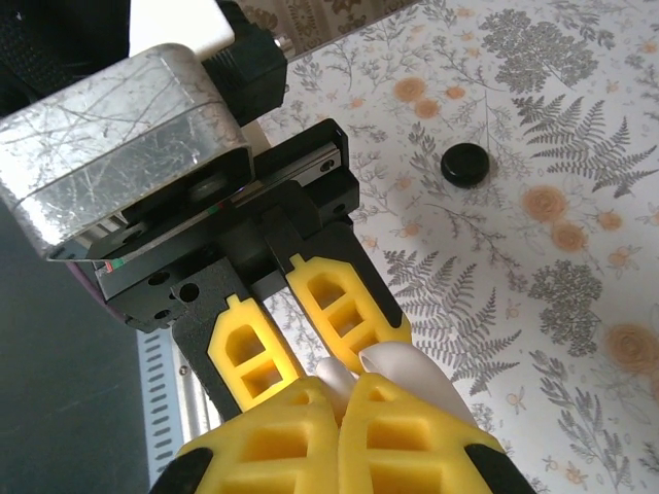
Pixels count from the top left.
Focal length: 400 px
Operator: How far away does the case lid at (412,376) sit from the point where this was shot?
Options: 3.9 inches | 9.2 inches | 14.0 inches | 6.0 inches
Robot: 3.9 inches
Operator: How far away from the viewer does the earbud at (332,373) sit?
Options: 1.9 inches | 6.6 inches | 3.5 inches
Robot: 3.5 inches
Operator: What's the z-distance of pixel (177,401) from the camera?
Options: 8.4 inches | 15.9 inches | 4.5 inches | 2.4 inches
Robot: 15.9 inches
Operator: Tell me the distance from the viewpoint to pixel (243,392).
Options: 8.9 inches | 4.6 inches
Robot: 4.6 inches
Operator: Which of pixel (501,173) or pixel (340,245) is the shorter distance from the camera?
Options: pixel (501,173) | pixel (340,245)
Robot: pixel (340,245)
